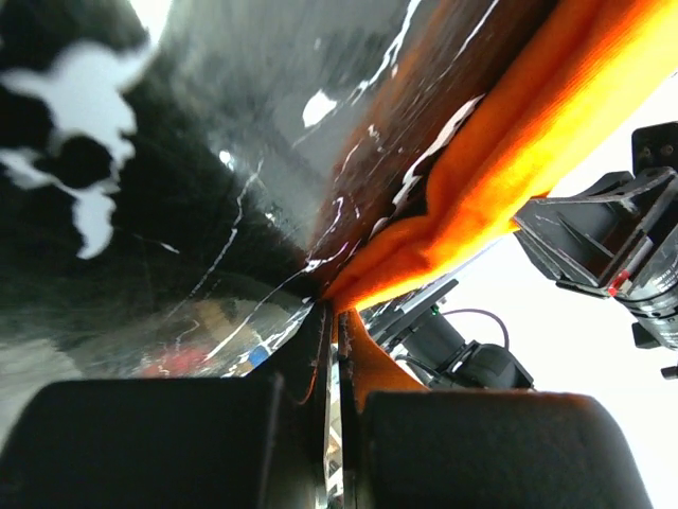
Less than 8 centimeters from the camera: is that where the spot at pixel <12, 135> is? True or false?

true

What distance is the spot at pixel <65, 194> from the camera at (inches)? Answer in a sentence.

The z-distance from the camera to the spot at pixel <65, 194> is 1.6 inches.

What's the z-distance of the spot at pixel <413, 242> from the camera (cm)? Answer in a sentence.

The distance from the camera to the spot at pixel <413, 242> is 12.8 centimeters.

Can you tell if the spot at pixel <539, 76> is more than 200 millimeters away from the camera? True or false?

false

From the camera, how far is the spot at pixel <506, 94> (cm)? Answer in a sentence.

Measured from the camera, the spot at pixel <506, 94> is 9.7 centimeters away.

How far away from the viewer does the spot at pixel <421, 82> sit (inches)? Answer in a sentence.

The z-distance from the camera to the spot at pixel <421, 82> is 2.9 inches.

